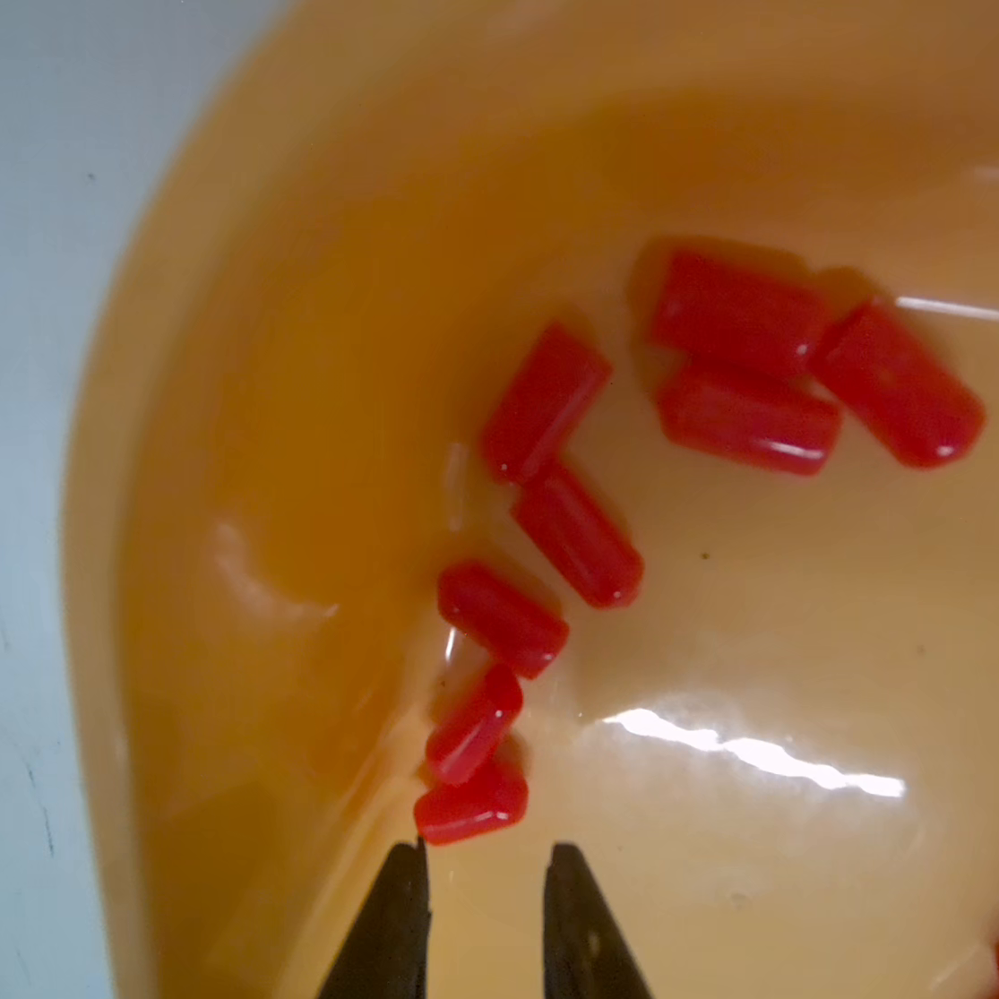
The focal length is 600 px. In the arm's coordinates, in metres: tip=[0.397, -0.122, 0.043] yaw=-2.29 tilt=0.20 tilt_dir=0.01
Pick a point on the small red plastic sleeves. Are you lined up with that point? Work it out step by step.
Small red plastic sleeves: at (469, 807)
Where the gripper would land: (505, 755)
Error right in the picture ≈ -0.008 m
Error up in the picture ≈ -0.009 m
Picture right, in the arm's axes = (cos(yaw), sin(yaw)) = (cos(-2.29), sin(-2.29)) = (-0.659, -0.752)
Picture up, in the arm's axes = (-sin(yaw), cos(yaw)) = (0.752, -0.659)
Move = error right × picture right + error up × picture up = -0.008 × (-0.659, -0.752) + (-0.009) × (0.752, -0.659) = (-0.001, 0.012) m
New position = tip + move = (0.397, -0.122) + (-0.001, 0.012) = (0.396, -0.110) m
Distance to move = √((-0.001)² + 0.012²) = 0.012 m
Lined up (within 0.02 m)? 0.012 < 0.02, so yes
